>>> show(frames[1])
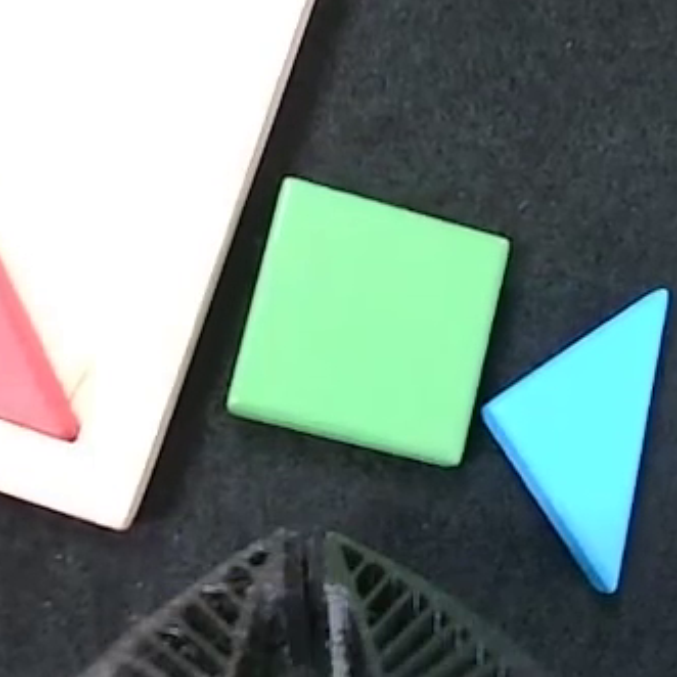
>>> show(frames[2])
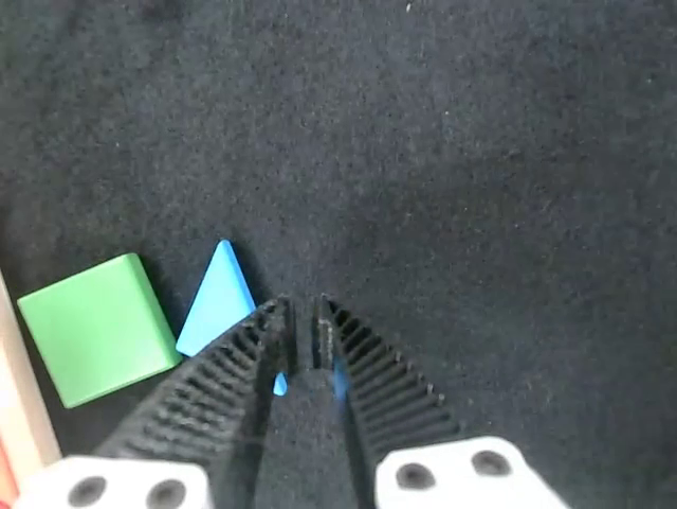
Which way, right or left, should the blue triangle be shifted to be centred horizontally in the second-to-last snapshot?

left

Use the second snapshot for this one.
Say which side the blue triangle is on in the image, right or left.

left

